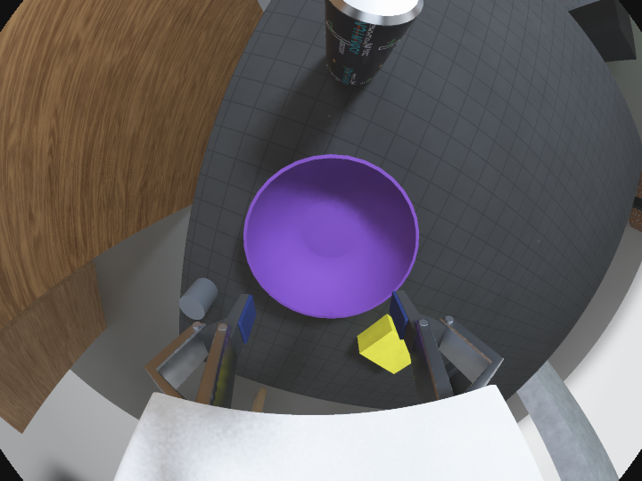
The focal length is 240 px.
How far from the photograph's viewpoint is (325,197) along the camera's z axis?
9.45 inches

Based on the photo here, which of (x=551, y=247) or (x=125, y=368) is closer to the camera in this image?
(x=551, y=247)

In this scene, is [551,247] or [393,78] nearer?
[393,78]

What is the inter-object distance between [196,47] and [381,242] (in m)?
0.724

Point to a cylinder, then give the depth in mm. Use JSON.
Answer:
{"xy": [198, 298], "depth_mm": 250}

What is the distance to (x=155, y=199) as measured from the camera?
0.639 m

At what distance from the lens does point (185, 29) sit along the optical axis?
365 millimetres

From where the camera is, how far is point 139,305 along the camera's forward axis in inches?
50.27

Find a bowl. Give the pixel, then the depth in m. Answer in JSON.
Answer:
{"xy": [331, 236], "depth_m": 0.256}

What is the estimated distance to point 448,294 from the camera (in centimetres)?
28.6

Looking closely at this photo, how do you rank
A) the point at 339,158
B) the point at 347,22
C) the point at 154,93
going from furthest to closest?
the point at 154,93 → the point at 339,158 → the point at 347,22

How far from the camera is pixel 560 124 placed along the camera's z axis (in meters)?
0.187

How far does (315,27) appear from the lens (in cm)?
17.6

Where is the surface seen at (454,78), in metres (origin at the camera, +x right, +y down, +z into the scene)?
(0.145, -0.177, 0.189)

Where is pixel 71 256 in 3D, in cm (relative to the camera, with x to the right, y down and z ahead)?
(-56.8, 3.8, 32.7)

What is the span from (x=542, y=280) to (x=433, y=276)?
0.237m

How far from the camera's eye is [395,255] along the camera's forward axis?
23.5 centimetres

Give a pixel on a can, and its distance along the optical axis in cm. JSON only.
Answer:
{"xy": [365, 35], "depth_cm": 9.4}

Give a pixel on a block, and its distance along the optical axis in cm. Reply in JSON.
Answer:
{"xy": [384, 346], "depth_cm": 27.5}

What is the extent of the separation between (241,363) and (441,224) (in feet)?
1.207

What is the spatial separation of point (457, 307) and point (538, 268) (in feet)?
0.540
